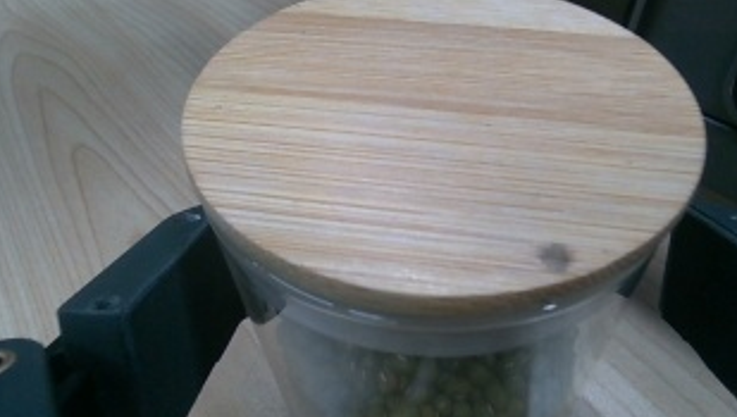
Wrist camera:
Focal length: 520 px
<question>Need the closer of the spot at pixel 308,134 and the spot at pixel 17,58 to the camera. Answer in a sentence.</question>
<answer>The spot at pixel 308,134 is in front.</answer>
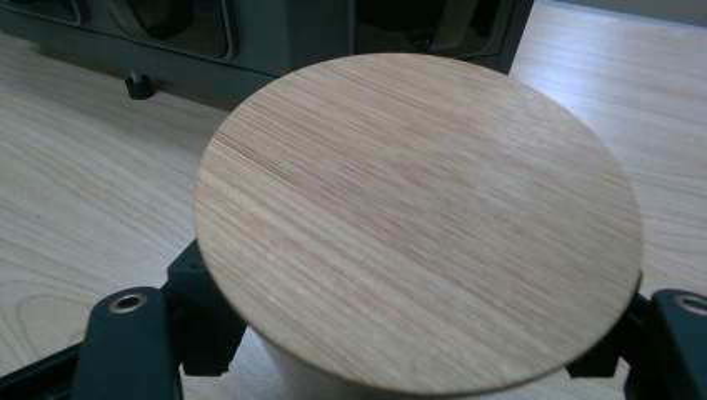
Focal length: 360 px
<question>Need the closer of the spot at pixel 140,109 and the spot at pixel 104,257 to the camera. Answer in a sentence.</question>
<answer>The spot at pixel 104,257 is in front.</answer>
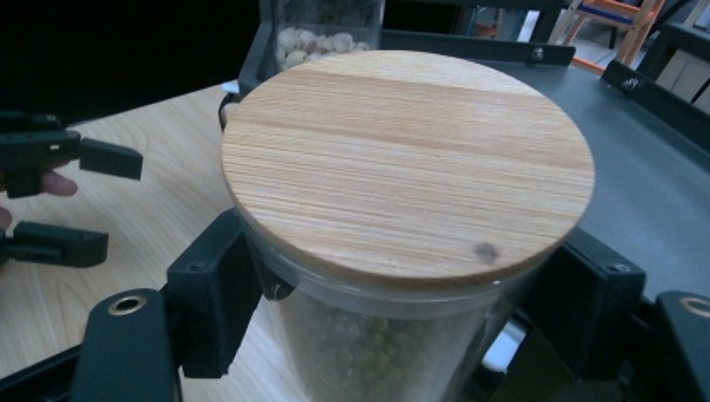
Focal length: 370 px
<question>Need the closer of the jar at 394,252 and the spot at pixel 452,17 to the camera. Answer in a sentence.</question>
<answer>The jar at 394,252 is in front.</answer>
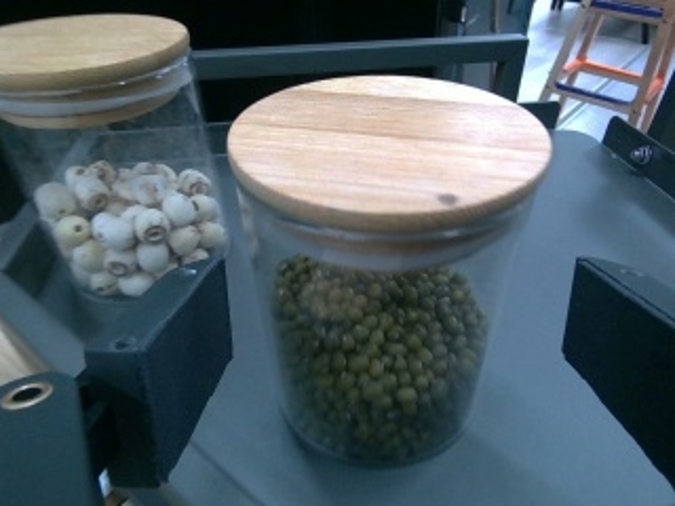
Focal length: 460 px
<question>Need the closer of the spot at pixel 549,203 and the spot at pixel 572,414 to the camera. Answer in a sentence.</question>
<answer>The spot at pixel 572,414 is in front.</answer>
